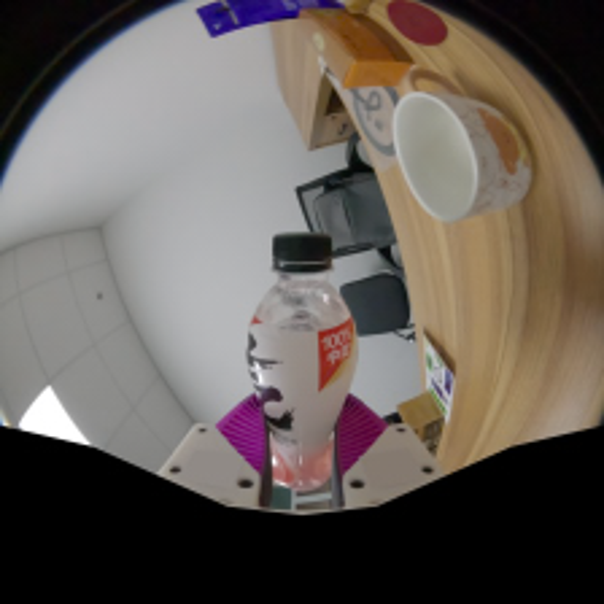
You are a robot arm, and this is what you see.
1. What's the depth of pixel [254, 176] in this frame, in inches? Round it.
~54 in.
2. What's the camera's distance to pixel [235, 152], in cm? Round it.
~131 cm.
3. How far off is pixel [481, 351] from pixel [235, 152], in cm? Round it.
~165 cm.
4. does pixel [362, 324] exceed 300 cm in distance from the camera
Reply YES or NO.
NO.
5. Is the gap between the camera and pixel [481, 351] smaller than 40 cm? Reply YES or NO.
YES.
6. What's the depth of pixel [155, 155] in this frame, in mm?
~1036 mm.
